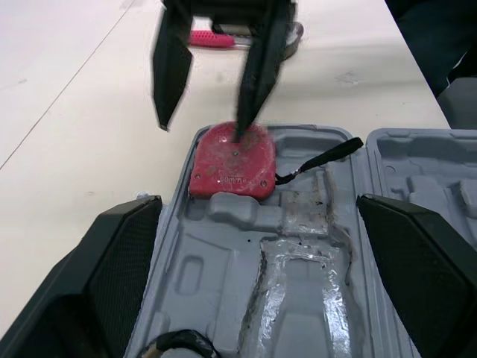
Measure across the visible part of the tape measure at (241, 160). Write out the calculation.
Real size ≈ 5.9 cm
Endpoints: (195, 159), (275, 162)
Size in pixels = √((275 − 195)² + (162 − 159)²) = 80 px
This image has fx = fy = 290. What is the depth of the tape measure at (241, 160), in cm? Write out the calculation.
Distance = focal length × real size / size in pixels = 290 × 5.9 / 80 = 21.4 cm
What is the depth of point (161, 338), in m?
0.151
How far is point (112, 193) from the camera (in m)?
0.245
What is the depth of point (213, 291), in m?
0.170
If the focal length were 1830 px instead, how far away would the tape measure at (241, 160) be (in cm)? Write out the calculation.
Distance = focal length × real size / size in pixels = 1830 × 5.9 / 80 = 135.0 cm
